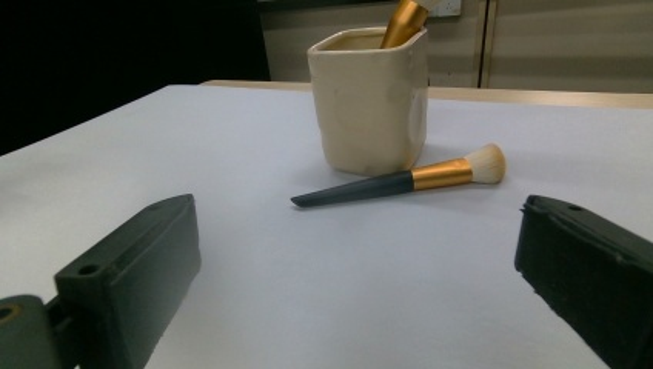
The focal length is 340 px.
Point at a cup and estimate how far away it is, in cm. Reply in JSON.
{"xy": [368, 79], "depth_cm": 24.0}
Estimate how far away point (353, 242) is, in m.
0.233
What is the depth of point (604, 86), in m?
1.215
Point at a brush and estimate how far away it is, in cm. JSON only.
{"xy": [479, 168], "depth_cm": 25.9}
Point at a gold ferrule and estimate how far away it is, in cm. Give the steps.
Pixel: (447, 172)
Edge pixels: (414, 177), (470, 169)
Size in pixels = √((470 − 414)² + (177 − 169)²) = 57 px
True size ≈ 4.4 cm
Distance = focal length × true size / size in pixels = 340 × 4.4 / 57 = 26.2 cm
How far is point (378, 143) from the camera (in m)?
0.266
